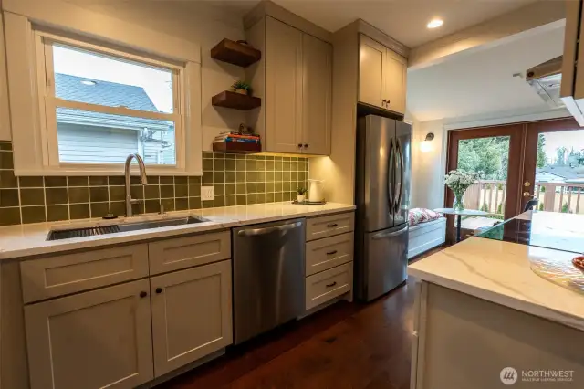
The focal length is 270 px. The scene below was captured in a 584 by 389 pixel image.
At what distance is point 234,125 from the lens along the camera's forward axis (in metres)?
2.32

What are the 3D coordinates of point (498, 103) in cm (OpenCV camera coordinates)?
(294, -129, 383)

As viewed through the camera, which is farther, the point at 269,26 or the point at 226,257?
the point at 269,26

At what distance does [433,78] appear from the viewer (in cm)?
366

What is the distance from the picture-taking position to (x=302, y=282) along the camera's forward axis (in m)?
2.05

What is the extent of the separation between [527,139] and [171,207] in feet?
15.3

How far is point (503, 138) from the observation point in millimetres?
4035

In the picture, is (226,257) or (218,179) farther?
(218,179)

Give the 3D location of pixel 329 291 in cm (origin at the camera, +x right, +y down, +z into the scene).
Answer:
(32, 83, 229)

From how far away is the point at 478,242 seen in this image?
1188 mm

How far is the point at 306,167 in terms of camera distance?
9.62ft

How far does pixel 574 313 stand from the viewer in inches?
23.6

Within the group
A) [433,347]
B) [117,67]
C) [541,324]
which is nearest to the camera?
[541,324]

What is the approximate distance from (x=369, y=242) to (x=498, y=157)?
3.12 m

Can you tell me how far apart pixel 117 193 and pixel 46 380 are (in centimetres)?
105

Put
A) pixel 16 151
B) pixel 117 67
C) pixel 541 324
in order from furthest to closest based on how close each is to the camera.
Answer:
1. pixel 117 67
2. pixel 16 151
3. pixel 541 324

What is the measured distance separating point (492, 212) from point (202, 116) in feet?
14.8

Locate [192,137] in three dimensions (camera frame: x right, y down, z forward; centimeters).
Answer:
(-77, -45, 210)

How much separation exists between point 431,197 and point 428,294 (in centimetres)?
435

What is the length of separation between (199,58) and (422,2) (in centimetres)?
176

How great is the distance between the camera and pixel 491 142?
13.7ft

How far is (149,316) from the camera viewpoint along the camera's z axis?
1.39 metres

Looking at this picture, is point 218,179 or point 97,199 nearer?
point 97,199
